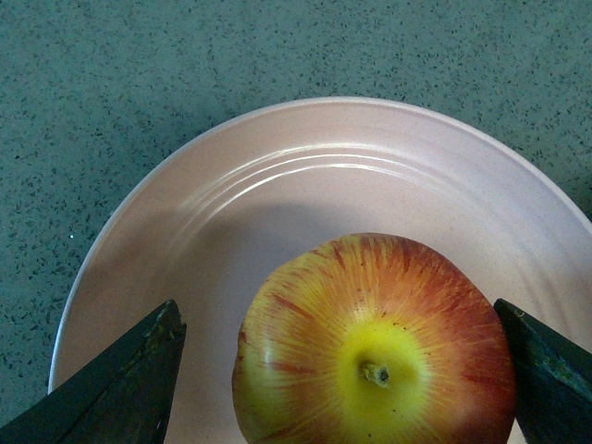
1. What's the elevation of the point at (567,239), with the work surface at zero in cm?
The point at (567,239) is 2.5 cm above the work surface.
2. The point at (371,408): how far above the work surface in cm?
The point at (371,408) is 7.0 cm above the work surface.
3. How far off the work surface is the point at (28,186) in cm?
The point at (28,186) is 0.0 cm above the work surface.
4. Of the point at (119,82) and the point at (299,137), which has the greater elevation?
The one that's higher is the point at (299,137).
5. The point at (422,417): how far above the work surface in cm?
Relative to the work surface, the height of the point at (422,417) is 7.0 cm.
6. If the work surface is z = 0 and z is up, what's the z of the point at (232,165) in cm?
Measured up from the work surface, the point at (232,165) is at 2.1 cm.
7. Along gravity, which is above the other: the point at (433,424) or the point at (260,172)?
Of the point at (433,424) and the point at (260,172), the point at (433,424) is higher.
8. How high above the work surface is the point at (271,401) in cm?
Measured up from the work surface, the point at (271,401) is at 6.9 cm.
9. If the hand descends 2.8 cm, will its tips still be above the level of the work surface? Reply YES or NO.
YES
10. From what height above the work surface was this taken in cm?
The camera is 15.5 cm above the work surface.
